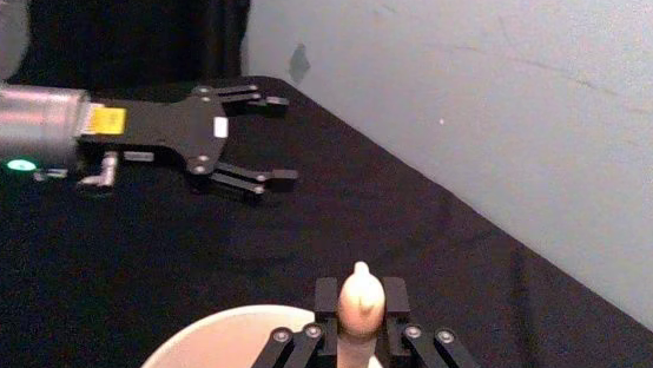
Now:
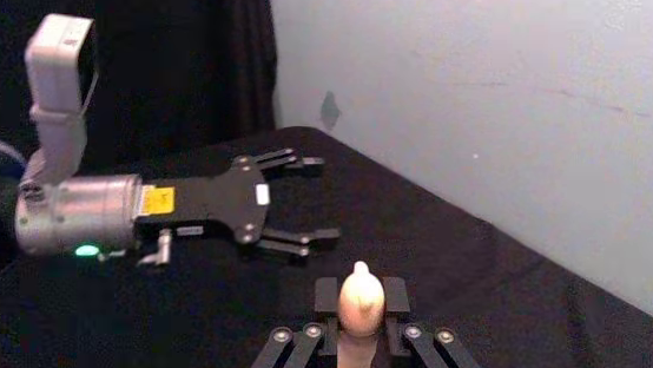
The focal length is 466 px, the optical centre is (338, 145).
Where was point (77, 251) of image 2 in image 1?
[9, 164]
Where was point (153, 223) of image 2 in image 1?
[99, 143]
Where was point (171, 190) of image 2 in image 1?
[121, 111]
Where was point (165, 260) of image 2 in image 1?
[108, 182]
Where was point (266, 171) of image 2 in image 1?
[227, 105]
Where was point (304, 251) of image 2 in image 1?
[259, 189]
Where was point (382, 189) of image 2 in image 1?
[343, 146]
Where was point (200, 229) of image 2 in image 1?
[151, 155]
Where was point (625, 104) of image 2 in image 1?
[594, 79]
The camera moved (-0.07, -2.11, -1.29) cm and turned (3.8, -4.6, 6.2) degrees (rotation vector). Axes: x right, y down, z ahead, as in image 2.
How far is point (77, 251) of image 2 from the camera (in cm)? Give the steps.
Same point in image 1: (9, 164)
Lens distortion: small
With the camera's turn undone = (9, 164) rotated by (-3.8, 4.6, -6.2) degrees = (65, 225)
Shift in y = 225 - 251 = -26 px
Pixels from centre = 225 - 145 = 80 px
Depth = (focal length * move down - pixels from centre * move ahead) / shift = (466 * (-2.11) - 80 * (-1.29)) / (-26) = (-983.26 - (-103.2)) / (-26) = -880.06 / (-26) = 33.8 cm
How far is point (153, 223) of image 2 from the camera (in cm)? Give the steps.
Same point in image 1: (99, 143)
Lens distortion: small
With the camera's turn undone = (99, 143) rotated by (-3.8, 4.6, -6.2) degrees = (146, 196)
Shift in y = 196 - 223 = -27 px
Pixels from centre = 196 - 145 = 51 px
Depth = (focal length * move down - pixels from centre * move ahead) / shift = (466 * (-2.11) - 51 * (-1.29)) / (-27) = (-983.26 - (-65.79)) / (-27) = -917.47 / (-27) = 34.0 cm
